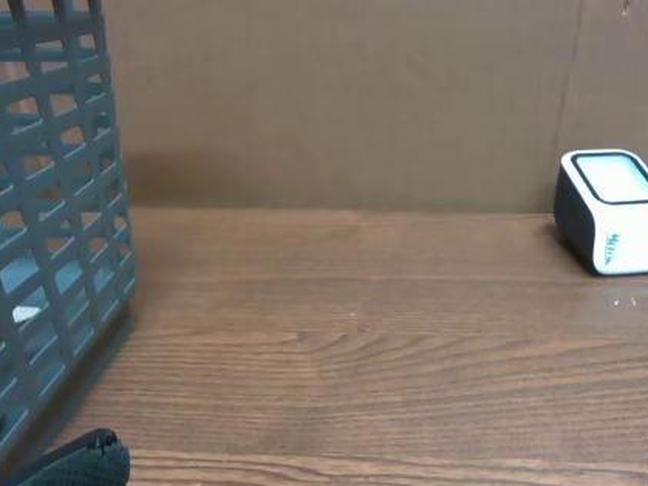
[INFO] the grey plastic basket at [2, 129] forward distance from tips along the approach axis (m): 0.17
[INFO] Hand cam up/down from the gripper axis for the grey plastic basket: up
[INFO] the grey plastic basket side relative to gripper (left/right): left
